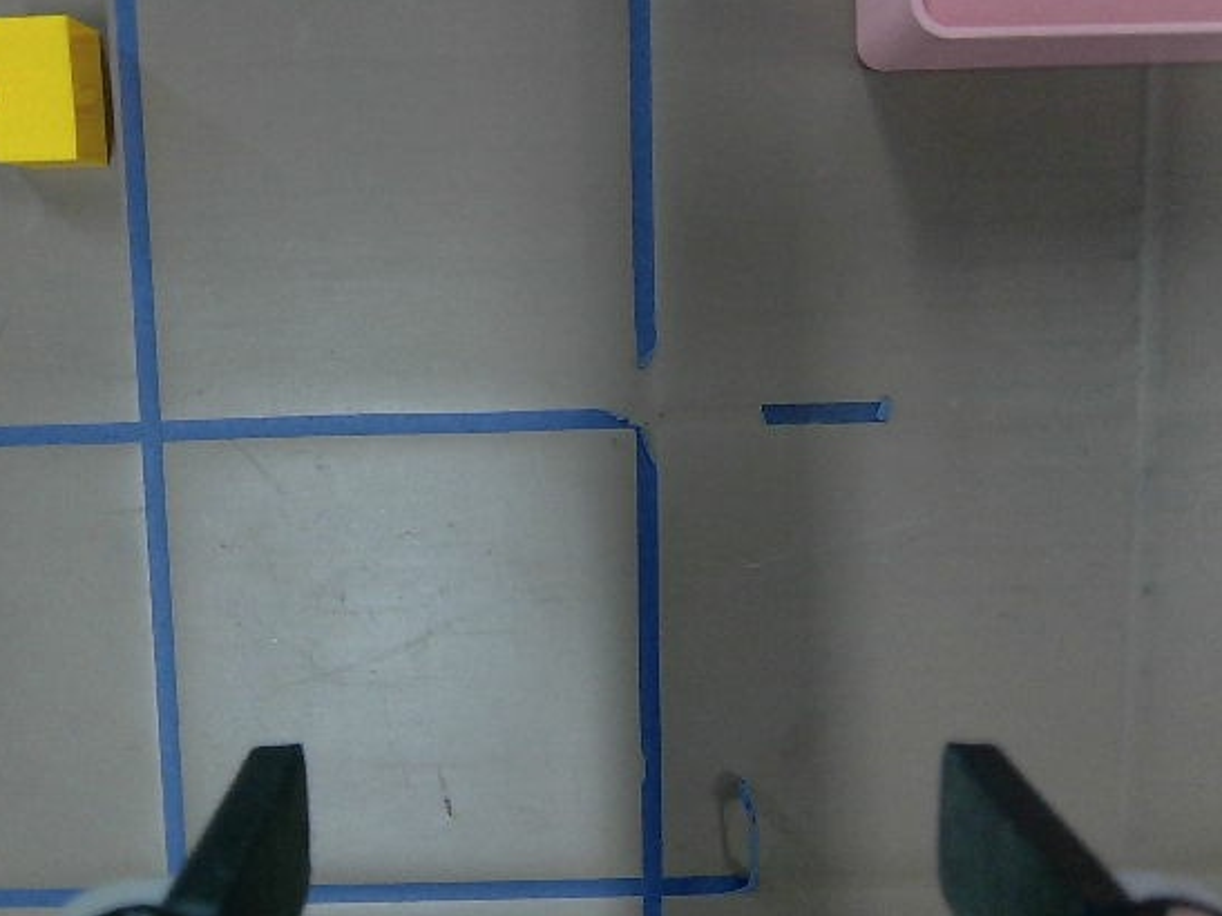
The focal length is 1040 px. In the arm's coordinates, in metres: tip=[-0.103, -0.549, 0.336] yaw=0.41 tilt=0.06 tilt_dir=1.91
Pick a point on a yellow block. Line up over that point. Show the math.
Yellow block: pixel (41, 61)
Spot straight below the gripper: (579, 470)
Gap right in the image ~ -0.235 m
Gap up in the image ~ 0.192 m
Image right, in the arm's axes = (cos(yaw), sin(yaw)) = (cos(0.41), sin(0.41)) = (0.917, 0.399)
Image up, in the arm's axes = (-sin(yaw), cos(yaw)) = (-0.399, 0.917)
Move = gap right * image right + gap up * image up = -0.235 * (0.917, 0.399) + 0.192 * (-0.399, 0.917) = (-0.292, 0.082) m
New position = tip + move = (-0.103, -0.549) + (-0.292, 0.082) = (-0.395, -0.467) m
Distance to move = sqrt((-0.292)**2 + 0.082**2) = 0.303 m
Lined up already (within 0.02 m)? 0.303 >= 0.02, so no
